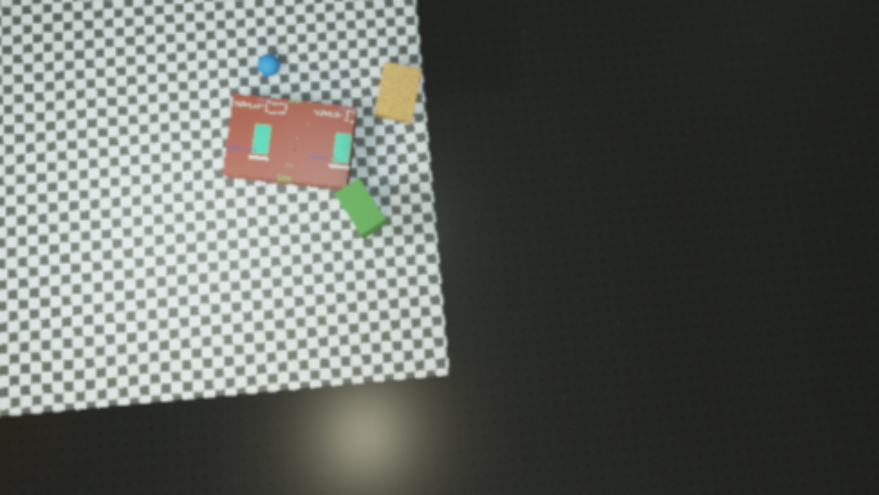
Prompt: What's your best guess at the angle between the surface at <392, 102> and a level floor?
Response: Around 0°

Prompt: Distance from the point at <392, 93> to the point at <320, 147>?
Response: Around 158 mm

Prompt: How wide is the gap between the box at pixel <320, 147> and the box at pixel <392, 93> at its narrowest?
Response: Around 30 mm

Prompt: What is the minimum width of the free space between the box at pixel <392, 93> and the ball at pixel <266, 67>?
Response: Around 177 mm

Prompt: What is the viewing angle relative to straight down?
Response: Around 4°

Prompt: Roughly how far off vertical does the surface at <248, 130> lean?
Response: Around 90°

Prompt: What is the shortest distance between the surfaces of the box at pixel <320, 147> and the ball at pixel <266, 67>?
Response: Around 44 mm

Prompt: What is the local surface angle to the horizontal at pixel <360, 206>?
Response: Around 0°

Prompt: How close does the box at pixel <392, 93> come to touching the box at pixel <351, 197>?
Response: Around 126 mm

